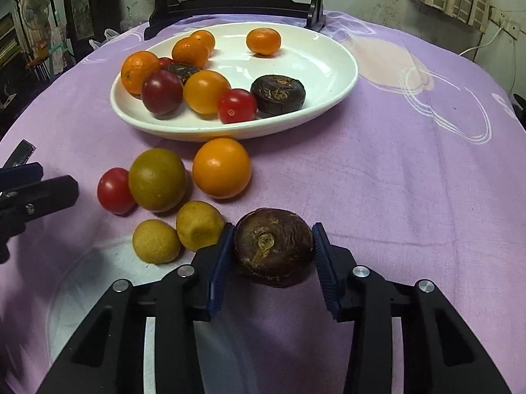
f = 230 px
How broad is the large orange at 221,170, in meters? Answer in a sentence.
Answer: A grasp on the large orange at 221,170 requires a jaw opening of about 0.03 meters.
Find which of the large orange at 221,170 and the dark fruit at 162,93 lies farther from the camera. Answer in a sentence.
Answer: As for the large orange at 221,170 and the dark fruit at 162,93, the farther away is the dark fruit.
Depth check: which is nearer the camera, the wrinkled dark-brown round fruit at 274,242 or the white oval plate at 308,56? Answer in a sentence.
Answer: Checking the wrinkled dark-brown round fruit at 274,242 against the white oval plate at 308,56, the one with less depth is the wrinkled dark-brown round fruit.
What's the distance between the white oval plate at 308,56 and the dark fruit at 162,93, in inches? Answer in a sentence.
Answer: The distance separating the white oval plate at 308,56 and the dark fruit at 162,93 is roughly 7 inches.
